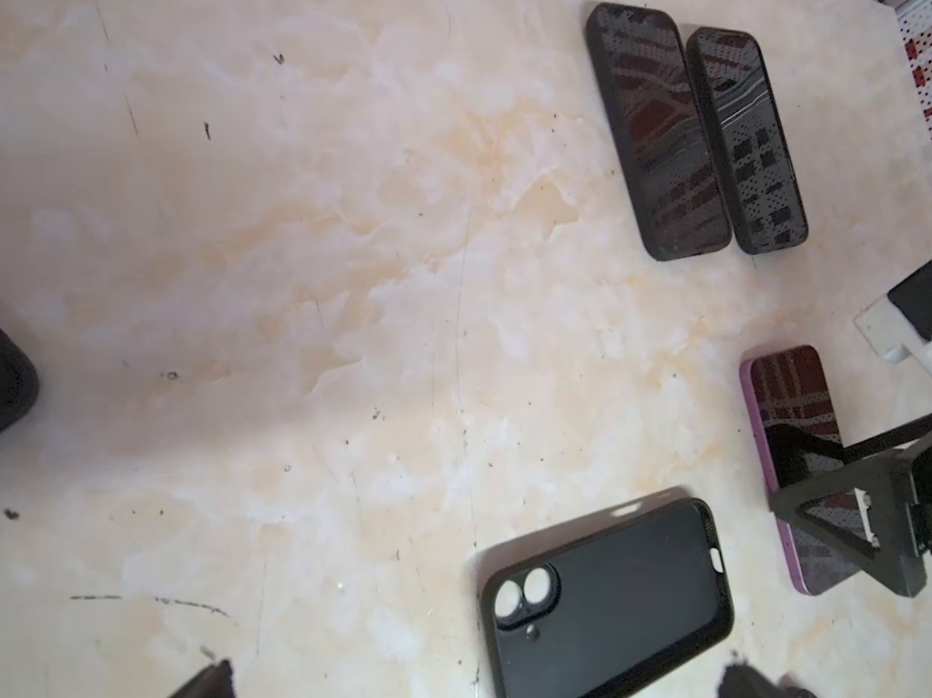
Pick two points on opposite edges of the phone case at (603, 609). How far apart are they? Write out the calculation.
Physical size ≈ 7.6 cm
Edges: (576, 541), (635, 691)
Size in pixels = √((635 − 576)² + (691 − 541)²) = 161 px
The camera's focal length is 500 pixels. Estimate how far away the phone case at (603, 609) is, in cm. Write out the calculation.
Depth = focal length × physical size ÷ size in pixels = 500 × 7.6 ÷ 161 = 23.6 cm
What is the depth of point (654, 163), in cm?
30.7
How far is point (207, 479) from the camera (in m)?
0.19
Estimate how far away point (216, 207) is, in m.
0.20
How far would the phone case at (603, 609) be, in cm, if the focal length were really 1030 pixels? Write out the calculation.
Depth = focal length × physical size ÷ size in pixels = 1030 × 7.6 ÷ 161 = 48.6 cm
